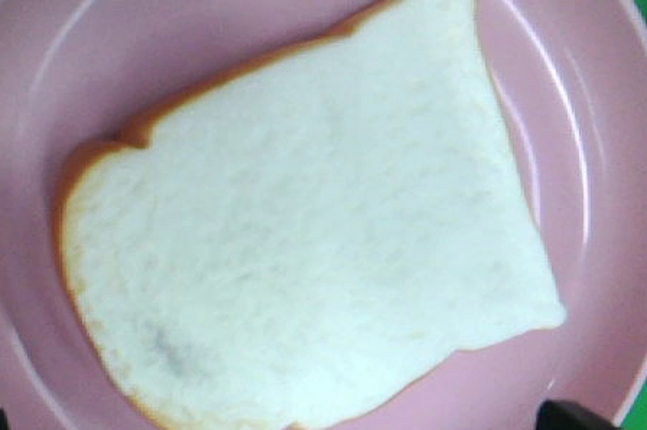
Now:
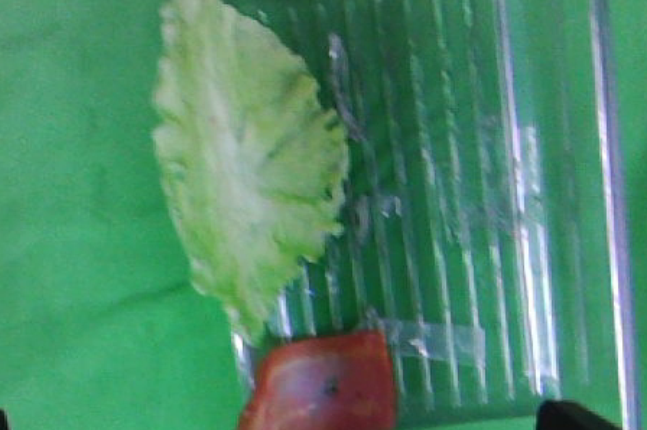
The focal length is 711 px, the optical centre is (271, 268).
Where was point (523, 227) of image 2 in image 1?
out of view
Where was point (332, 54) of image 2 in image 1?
out of view
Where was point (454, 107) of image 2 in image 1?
out of view
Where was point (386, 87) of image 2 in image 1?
out of view
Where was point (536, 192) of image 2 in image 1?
out of view
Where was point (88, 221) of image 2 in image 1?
out of view
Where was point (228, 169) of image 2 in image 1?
out of view
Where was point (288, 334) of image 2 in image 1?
out of view
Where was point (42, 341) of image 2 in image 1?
out of view
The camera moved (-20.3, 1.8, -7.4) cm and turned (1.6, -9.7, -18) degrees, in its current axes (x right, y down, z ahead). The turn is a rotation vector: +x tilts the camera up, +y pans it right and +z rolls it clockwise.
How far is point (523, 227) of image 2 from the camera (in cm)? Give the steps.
Same point in image 1: out of view, so can't triangulate
Depth ~ 28.3 cm
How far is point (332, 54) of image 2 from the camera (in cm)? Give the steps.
Same point in image 1: out of view, so can't triangulate
Depth ~ 26.9 cm
